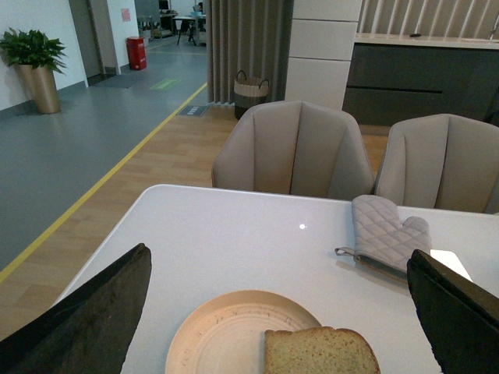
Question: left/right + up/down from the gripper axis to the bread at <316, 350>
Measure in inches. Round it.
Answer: Right: 3 in, down: 12 in

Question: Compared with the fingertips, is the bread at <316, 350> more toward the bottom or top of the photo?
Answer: Bottom

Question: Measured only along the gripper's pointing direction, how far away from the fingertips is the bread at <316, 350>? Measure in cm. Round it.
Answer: 17 cm

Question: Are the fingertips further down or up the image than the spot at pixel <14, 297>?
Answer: Up

